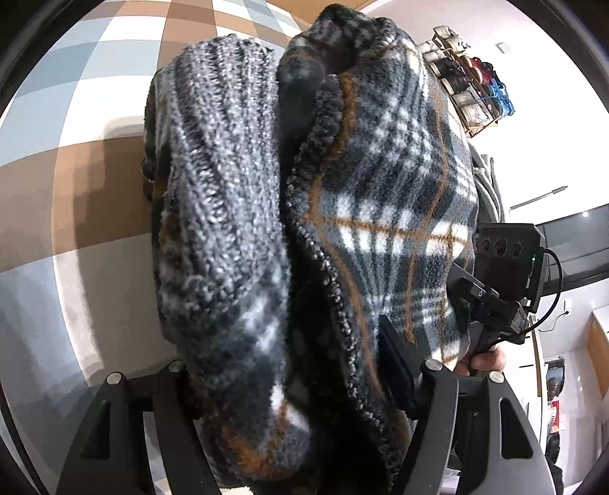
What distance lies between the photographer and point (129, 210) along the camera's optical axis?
90 millimetres

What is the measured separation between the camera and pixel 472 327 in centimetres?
18.4

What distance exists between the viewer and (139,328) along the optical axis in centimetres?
8.3

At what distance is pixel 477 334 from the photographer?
0.600 feet

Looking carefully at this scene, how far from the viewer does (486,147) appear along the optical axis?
1.021 meters

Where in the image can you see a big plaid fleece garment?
(388, 198)

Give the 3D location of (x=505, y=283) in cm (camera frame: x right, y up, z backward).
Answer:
(19.7, -2.2, -17.0)

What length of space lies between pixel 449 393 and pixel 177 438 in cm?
8.5

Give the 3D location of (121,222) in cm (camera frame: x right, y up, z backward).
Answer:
(-8.7, 1.9, -8.6)

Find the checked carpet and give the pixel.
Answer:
[76,160]

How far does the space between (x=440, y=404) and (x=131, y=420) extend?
0.101 m

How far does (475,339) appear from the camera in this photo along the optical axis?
183 mm

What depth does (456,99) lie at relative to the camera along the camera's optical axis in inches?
36.50

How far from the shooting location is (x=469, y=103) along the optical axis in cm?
89.4
